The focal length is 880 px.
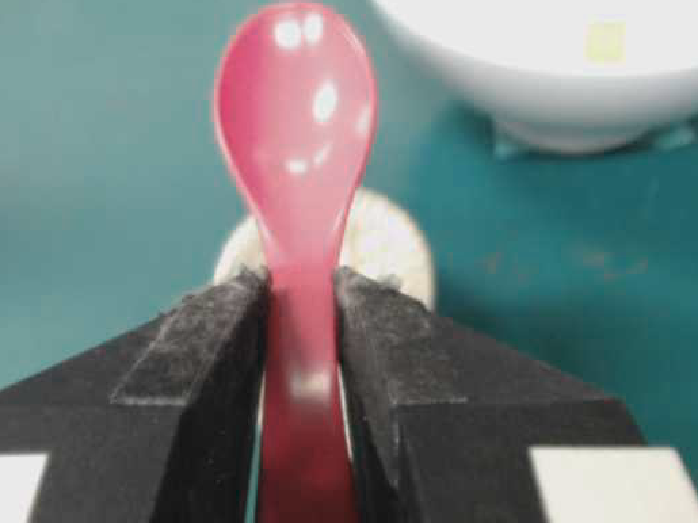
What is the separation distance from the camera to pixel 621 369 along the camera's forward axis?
0.839 ft

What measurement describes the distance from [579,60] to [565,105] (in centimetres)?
8.6

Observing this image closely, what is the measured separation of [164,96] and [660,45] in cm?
18.9

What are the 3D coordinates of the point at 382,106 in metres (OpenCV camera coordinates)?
(0.013, -0.059, 0.336)

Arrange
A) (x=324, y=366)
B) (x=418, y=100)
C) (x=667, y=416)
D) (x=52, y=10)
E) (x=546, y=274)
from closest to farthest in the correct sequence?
(x=324, y=366)
(x=667, y=416)
(x=546, y=274)
(x=418, y=100)
(x=52, y=10)

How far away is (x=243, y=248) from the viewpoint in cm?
26.1

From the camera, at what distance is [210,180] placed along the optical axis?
318mm

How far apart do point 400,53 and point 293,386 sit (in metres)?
0.23

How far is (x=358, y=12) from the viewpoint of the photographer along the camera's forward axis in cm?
37.7

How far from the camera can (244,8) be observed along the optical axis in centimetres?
38.6

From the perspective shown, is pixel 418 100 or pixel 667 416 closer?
pixel 667 416

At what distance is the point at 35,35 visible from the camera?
386 millimetres

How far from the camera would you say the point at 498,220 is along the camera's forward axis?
0.966ft

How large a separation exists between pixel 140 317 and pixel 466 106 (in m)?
0.14

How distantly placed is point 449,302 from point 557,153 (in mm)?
75

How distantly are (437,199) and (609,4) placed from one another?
0.11 metres

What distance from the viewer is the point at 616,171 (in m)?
0.30

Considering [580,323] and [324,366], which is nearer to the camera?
[324,366]

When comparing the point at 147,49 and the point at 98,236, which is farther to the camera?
the point at 147,49

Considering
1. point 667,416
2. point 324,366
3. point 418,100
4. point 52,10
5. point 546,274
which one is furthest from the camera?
point 52,10

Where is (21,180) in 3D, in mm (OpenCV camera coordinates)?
(-123, -30, 326)

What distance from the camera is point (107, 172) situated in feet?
1.07

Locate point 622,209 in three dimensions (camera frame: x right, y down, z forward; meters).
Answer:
(0.090, -0.017, 0.293)
